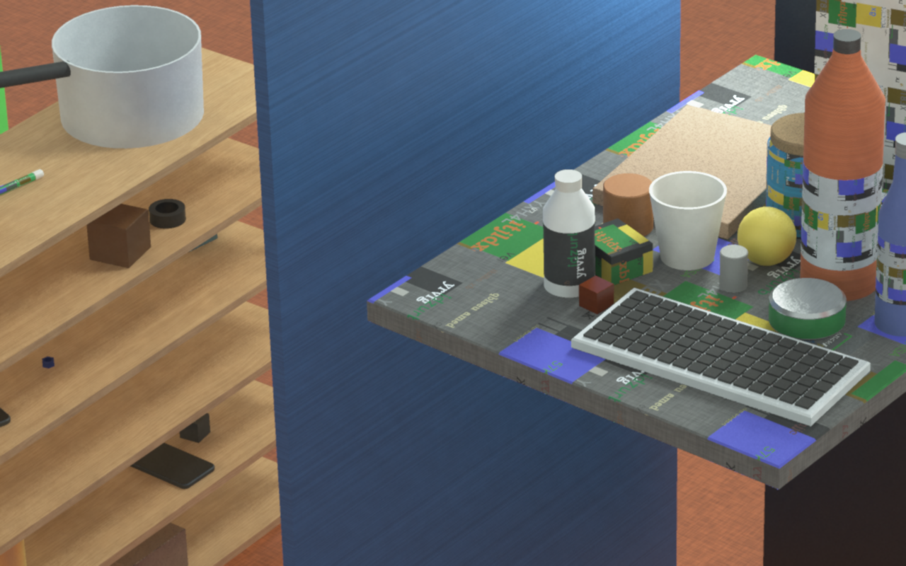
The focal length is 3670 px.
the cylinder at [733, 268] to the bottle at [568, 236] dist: 0.2 m
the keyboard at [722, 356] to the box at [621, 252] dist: 0.2 m
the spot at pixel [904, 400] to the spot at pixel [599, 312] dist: 0.8 m
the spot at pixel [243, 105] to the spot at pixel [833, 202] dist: 1.2 m
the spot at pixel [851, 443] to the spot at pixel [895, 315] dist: 0.9 m
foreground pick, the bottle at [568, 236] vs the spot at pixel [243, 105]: the bottle at [568, 236]
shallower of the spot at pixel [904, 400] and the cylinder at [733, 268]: the cylinder at [733, 268]
